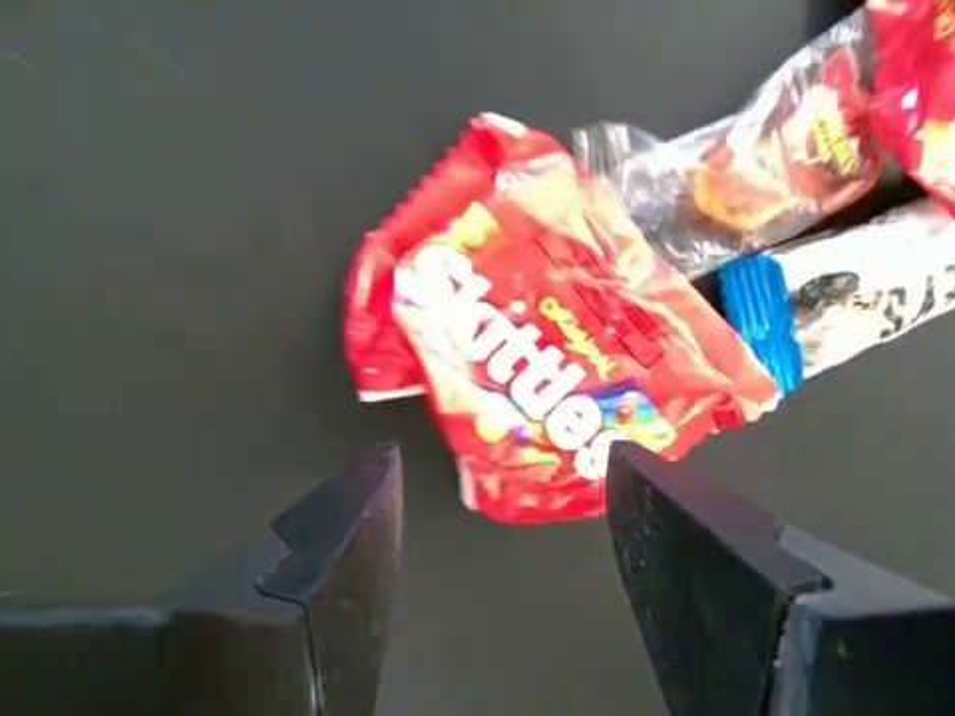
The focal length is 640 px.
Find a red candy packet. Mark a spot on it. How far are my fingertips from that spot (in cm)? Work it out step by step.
Where the fingertips would meet: pixel (514, 467), depth ~ 10.9 cm
Red candy packet: pixel (516, 295), depth ~ 12.9 cm
Ahead = object depth - fingertip depth = 12.9 - 10.9 = 2.0 cm
Right of the fingertips ~ 0.2 cm
Down from the fingertips ~ -3.1 cm
Total distance = sqrt(ahead**2 + right**2 + down**2) = sqrt(2.0**2 + 0.2**2 + (-3.1)**2) = 3.7 cm
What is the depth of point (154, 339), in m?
0.140
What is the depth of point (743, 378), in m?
0.128
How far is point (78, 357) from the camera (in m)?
0.140
